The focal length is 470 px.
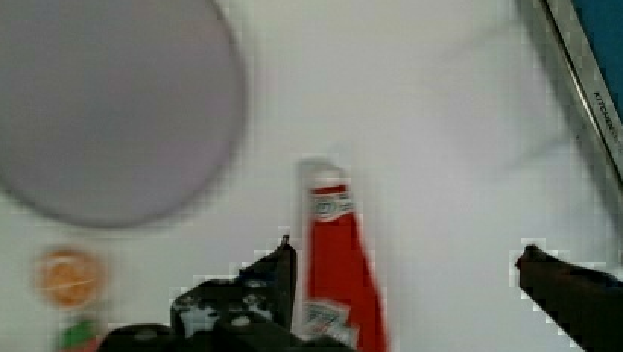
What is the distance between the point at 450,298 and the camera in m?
0.413

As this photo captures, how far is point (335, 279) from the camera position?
39.2 cm

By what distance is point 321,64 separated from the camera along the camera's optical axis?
16.73 inches

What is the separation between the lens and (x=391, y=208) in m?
0.418

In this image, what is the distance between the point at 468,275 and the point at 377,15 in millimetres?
244

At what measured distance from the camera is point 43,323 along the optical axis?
0.448 meters

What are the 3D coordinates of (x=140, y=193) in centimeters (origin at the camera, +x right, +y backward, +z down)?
(-15.7, -43.4, 1.6)

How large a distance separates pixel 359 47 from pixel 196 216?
21.4 centimetres

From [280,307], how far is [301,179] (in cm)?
31.3

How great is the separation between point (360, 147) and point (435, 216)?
0.293 ft

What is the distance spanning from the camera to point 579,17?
399mm

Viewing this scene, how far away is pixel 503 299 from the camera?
40.8 cm

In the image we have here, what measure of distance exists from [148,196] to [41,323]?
161 mm

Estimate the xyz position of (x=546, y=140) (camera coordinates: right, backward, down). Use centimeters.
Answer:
(20.3, -40.4, -3.1)

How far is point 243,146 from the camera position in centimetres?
43.2

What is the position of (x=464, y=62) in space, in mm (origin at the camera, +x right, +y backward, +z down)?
(134, -412, -100)

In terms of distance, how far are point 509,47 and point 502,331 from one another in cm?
24.7

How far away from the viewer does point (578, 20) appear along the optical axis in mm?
400
